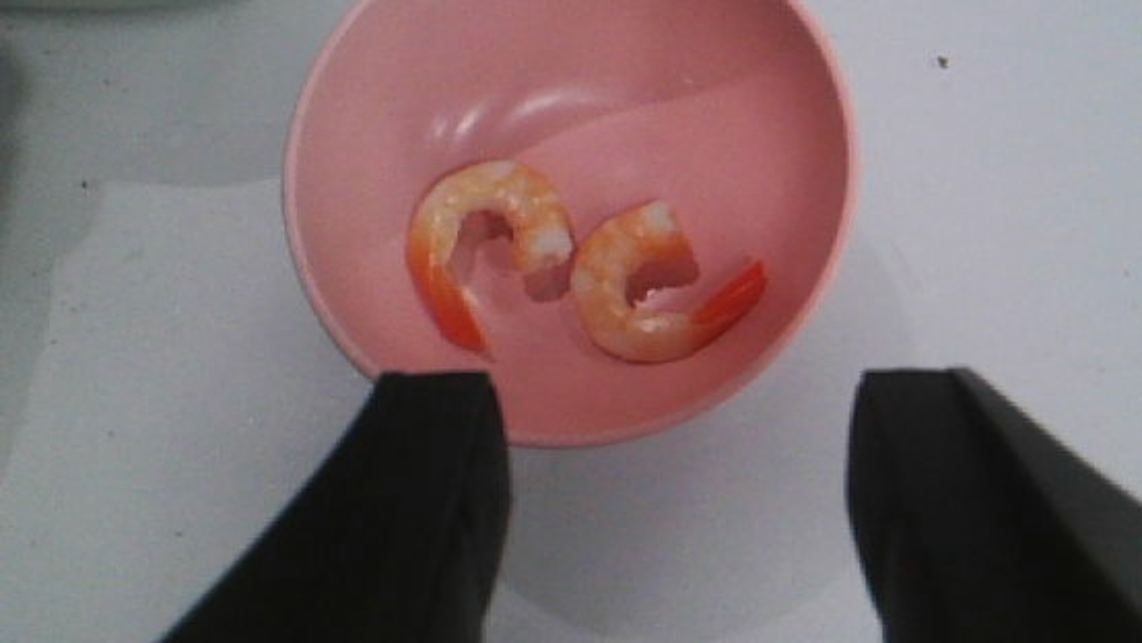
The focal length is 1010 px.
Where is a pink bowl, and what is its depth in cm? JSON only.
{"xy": [611, 48], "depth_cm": 28.4}
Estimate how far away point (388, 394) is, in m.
0.10
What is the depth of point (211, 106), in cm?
30.7
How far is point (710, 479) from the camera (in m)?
0.26
